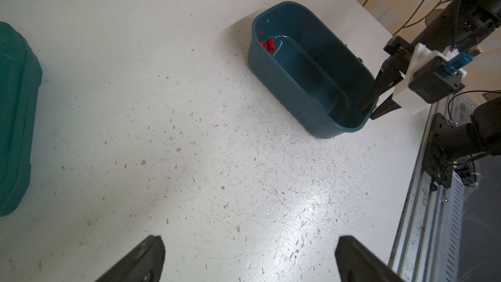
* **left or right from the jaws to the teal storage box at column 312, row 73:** right
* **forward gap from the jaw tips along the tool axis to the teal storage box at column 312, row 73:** 350 mm
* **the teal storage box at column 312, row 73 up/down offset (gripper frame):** 28 mm up
